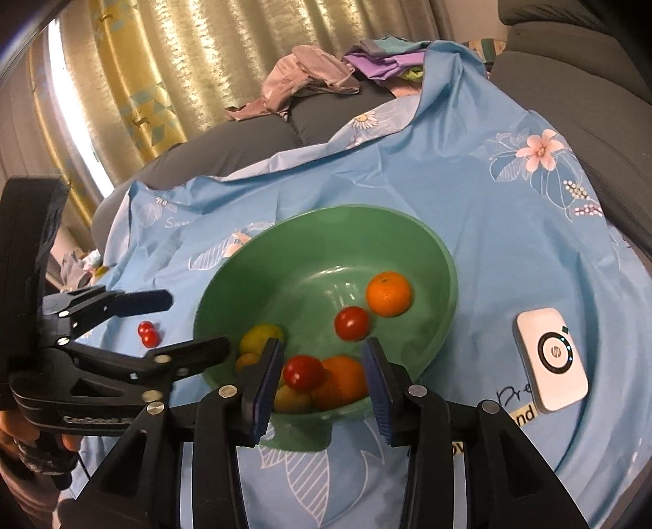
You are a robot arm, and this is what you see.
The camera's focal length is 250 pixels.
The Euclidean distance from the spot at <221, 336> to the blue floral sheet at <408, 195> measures 0.356 meters.
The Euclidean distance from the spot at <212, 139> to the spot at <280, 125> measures 0.188 meters.
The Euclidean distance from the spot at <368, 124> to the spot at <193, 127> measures 0.796 meters.
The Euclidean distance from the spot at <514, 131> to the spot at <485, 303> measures 0.449 meters.
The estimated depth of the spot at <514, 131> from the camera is 0.352 meters.
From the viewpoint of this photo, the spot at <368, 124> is 0.480 meters away.
